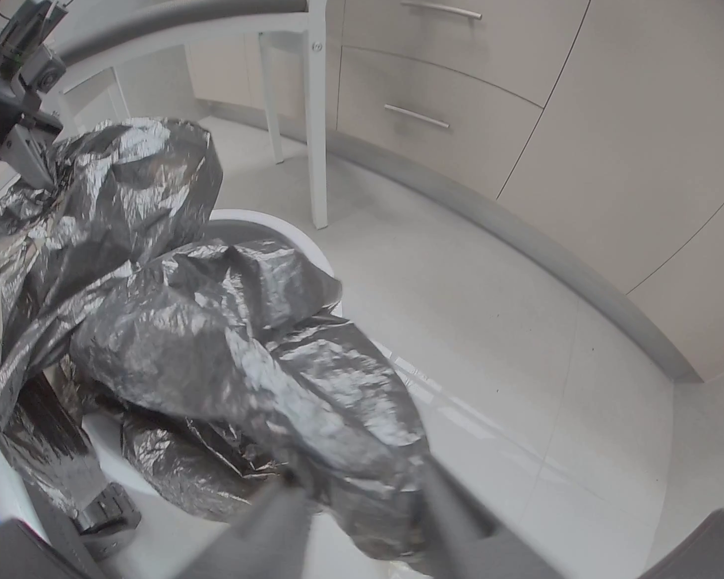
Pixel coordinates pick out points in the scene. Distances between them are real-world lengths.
- pixel [406, 170] / pixel [453, 215] distance: 7 inches
- pixel [406, 170] vs pixel [216, 120] closest: pixel [406, 170]
- additional distance pixel [372, 144] beyond pixel [451, 278]: 5 inches
- camera depth of pixel [453, 215]: 26 inches
- pixel [557, 122] distance to camera: 14 inches
- distance camera to pixel [444, 181]: 24 inches
- Euclidean pixel [216, 120]–pixel [557, 122]: 48 inches
